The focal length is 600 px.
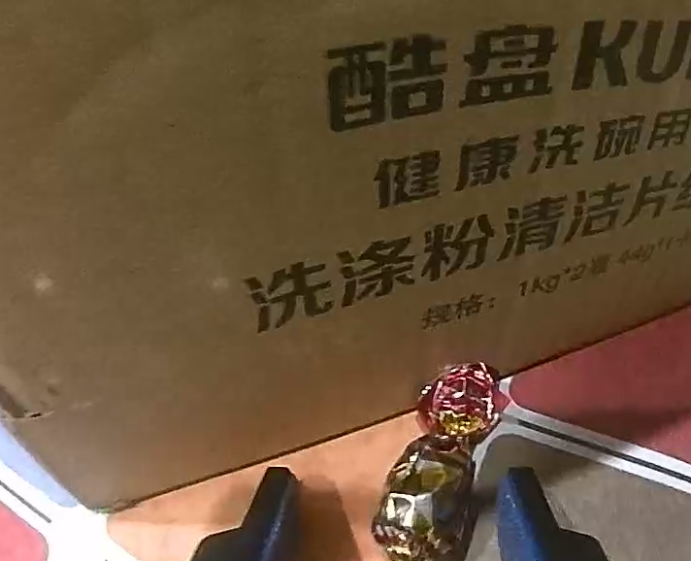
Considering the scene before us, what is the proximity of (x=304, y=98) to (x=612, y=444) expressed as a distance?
0.109 m

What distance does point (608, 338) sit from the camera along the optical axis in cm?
15.0

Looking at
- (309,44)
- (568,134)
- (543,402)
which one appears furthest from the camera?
(543,402)

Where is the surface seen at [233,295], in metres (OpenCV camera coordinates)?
(-0.017, 0.002, 0.091)

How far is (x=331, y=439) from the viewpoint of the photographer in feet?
0.450

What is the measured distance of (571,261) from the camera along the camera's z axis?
116 mm

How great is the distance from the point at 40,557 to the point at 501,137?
13.5 cm

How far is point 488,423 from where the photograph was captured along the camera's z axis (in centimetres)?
12.6

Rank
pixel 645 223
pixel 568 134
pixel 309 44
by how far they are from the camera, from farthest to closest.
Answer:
pixel 645 223 → pixel 568 134 → pixel 309 44

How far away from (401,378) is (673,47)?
0.085 m

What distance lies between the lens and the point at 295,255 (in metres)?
0.090

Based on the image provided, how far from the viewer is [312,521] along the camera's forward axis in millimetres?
123

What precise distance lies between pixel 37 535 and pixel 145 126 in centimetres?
11.1

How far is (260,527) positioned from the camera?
0.323 feet

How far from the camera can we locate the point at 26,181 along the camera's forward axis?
2.57 inches

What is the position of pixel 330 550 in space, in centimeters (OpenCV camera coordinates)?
(-0.4, 5.7, 11.8)

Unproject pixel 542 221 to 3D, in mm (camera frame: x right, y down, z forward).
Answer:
(36, -11, 104)

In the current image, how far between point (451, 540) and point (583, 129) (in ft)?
0.262

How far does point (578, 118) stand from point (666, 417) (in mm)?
88

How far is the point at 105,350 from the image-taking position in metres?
0.089

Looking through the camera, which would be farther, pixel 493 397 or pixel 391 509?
pixel 493 397

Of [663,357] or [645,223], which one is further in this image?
[663,357]

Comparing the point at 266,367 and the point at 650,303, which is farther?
the point at 650,303
